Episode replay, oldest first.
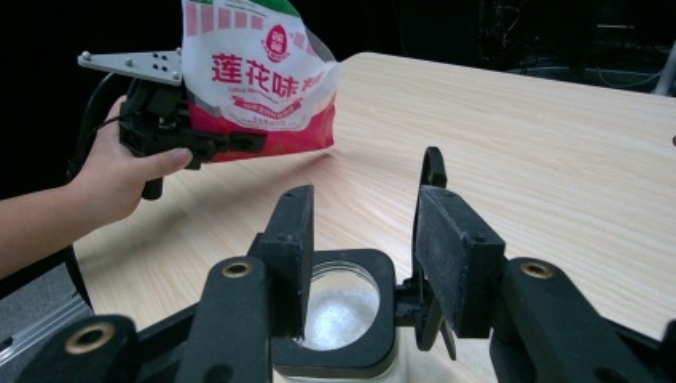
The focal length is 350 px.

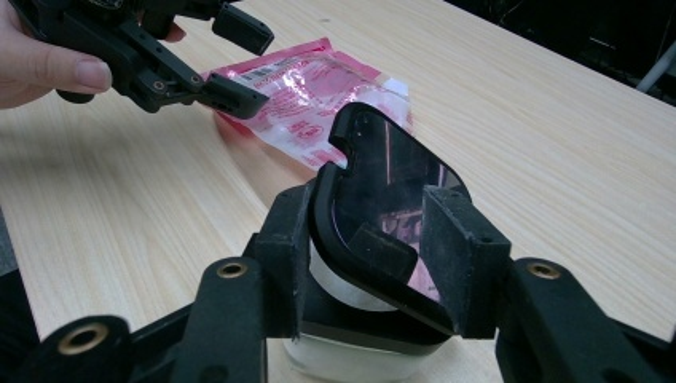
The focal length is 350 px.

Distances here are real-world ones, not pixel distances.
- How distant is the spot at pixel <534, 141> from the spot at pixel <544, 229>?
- 0.109 m
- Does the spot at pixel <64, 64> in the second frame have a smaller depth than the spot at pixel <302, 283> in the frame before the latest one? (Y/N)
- N
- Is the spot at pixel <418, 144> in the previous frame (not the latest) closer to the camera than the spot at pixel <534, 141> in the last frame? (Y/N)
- N
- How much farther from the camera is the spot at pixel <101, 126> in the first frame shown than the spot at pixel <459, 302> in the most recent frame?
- 0.256 m
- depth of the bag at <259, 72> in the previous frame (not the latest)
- 0.316 m
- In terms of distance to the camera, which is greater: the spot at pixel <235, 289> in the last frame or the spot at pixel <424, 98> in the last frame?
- the spot at pixel <424, 98> in the last frame
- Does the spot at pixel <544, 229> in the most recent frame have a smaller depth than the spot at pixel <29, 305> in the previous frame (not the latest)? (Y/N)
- Y
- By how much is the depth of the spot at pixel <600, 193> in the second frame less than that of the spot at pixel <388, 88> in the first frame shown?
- 0.268 m
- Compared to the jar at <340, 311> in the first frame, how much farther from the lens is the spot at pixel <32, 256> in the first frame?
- 0.127 m
